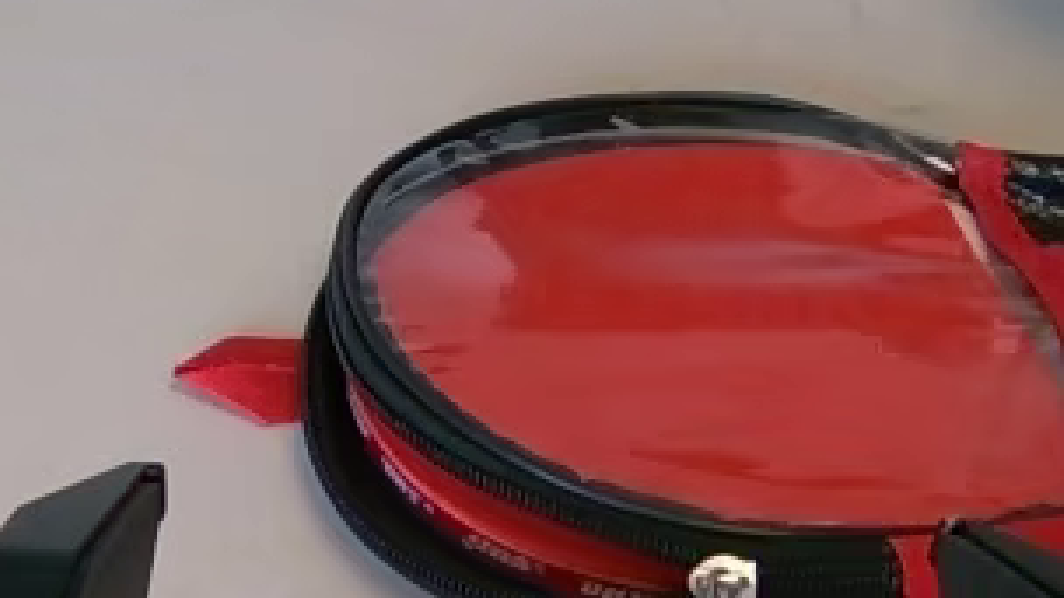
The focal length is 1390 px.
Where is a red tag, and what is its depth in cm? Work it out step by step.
Location: (246, 375)
Edges: (176, 381), (299, 381)
Span in pixels = 299 - 176 = 123 px
Real span ≈ 2.5 cm
Depth = focal length * real span / span in pixels = 1390 * 2.5 / 123 = 28.3 cm
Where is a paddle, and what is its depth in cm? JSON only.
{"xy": [719, 309], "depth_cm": 29.5}
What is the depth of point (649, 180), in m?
0.319
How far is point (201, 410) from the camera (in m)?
0.291
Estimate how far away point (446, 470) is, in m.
0.245
